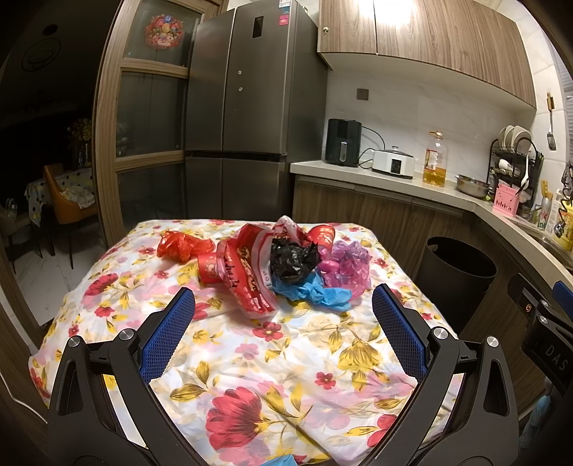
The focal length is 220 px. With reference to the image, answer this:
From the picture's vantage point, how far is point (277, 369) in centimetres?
24.0

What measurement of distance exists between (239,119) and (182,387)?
114.8 centimetres

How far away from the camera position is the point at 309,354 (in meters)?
0.27

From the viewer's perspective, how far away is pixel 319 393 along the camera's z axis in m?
0.22

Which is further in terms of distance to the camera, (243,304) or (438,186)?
(438,186)

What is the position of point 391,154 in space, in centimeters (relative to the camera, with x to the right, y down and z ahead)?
(61.8, -42.5, 110.0)

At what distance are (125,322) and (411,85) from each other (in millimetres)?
1881

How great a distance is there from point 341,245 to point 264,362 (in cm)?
37.0

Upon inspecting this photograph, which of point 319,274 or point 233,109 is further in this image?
point 233,109

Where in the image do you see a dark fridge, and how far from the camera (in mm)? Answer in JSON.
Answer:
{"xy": [247, 108], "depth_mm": 992}

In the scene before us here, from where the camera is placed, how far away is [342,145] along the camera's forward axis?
1.24 metres

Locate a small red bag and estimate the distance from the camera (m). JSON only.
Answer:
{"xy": [179, 246], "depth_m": 0.422}

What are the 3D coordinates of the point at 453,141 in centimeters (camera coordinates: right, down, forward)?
(122.1, -62.8, 112.6)

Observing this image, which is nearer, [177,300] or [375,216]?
[177,300]

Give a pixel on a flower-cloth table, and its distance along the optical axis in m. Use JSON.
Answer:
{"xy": [272, 362], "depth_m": 0.249}

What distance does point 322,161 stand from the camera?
1.45 m

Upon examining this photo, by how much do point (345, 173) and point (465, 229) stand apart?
0.70m

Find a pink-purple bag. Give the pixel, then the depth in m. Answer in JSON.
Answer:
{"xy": [349, 267], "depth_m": 0.389}

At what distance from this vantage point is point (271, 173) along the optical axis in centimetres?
106.1

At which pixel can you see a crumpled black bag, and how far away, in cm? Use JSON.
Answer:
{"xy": [292, 260], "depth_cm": 33.6}

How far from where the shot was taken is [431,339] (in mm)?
61

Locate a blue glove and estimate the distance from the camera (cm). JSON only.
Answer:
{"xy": [315, 292], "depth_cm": 35.3}

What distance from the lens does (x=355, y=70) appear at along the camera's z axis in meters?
1.26
